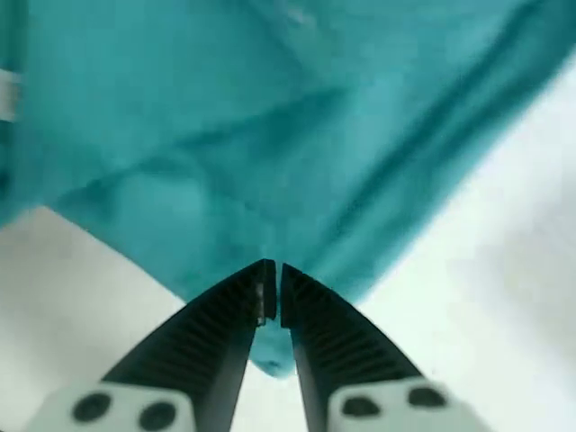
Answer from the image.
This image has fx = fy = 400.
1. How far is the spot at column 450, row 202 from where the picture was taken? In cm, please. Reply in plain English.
Along the camera's viewing axis, the spot at column 450, row 202 is 15.1 cm out.
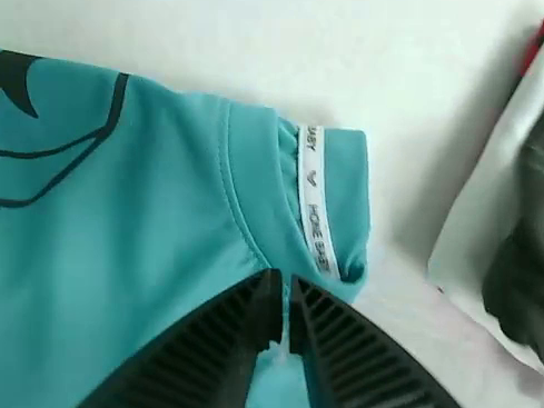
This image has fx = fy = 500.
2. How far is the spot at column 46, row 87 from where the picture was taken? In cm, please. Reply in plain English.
Along the camera's viewing axis, the spot at column 46, row 87 is 20.9 cm out.
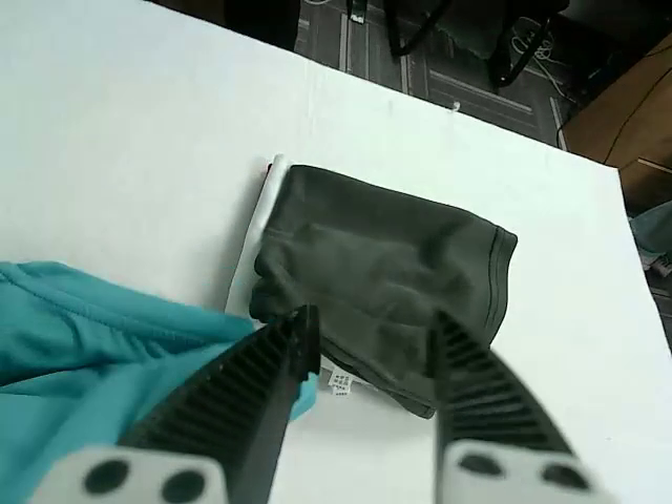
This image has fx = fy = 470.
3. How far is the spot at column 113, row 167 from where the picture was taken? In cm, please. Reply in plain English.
Along the camera's viewing axis, the spot at column 113, row 167 is 33.0 cm out.
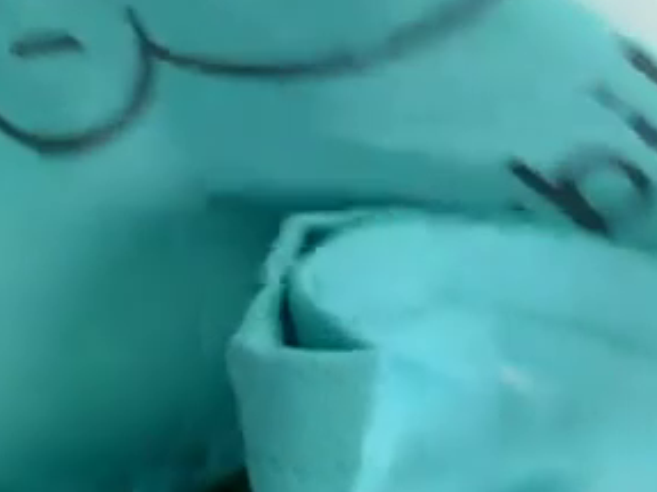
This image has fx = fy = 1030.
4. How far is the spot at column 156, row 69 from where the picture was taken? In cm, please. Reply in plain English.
Along the camera's viewing axis, the spot at column 156, row 69 is 14.6 cm out.
